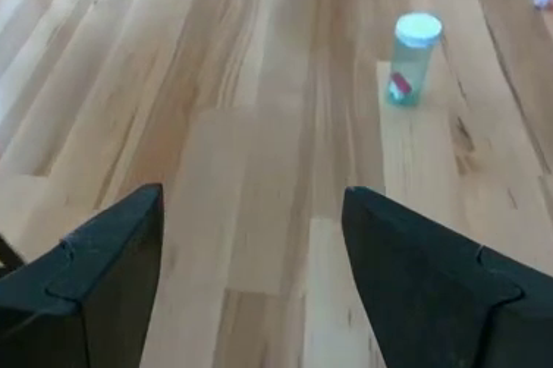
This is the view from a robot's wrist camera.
Measured in the wrist cam image, the white cap at (418,27)'s vertical distance from the end effector's aim line is 13 millimetres up.
The side of the gripper that the white cap at (418,27) is on is the right.
